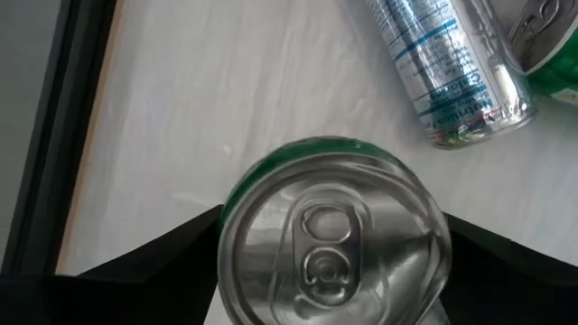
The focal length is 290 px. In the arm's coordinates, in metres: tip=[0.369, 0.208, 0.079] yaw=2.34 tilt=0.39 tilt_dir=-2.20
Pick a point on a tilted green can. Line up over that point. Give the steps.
Tilted green can: pixel (333, 244)
Spot straight below the gripper: (318, 216)
Gap right in the picture ≈ 0.004 m
Gap up in the picture ≈ -0.002 m
Picture right, in the arm's axes = (cos(yaw), sin(yaw)) = (cos(2.34), sin(2.34)) = (-0.696, 0.718)
Picture up, in the arm's axes = (-sin(yaw), cos(yaw)) = (-0.718, -0.696)
Move = gap right · picture right + gap up · picture up = 0.004 · (-0.696, 0.718) + (-0.002) · (-0.718, -0.696) = (-0.001, 0.004) m
Goal = tip + move = (0.369, 0.208) + (-0.001, 0.004) = (0.368, 0.212) m
Distance to move = √((-0.001)² + 0.004²) = 0.004 m
Already lined up (within 0.02 m)? 0.004 < 0.02, so yes
